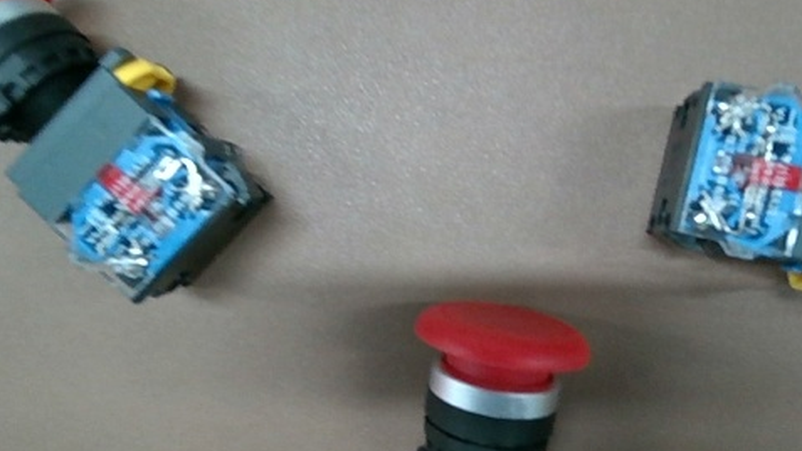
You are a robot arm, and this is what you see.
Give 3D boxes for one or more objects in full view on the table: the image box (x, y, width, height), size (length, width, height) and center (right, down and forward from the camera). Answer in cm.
- red push button switch: [415, 301, 175, 91]; [3.6, 1.6, 3.2]; [2.2, 2.6, 14.5] cm

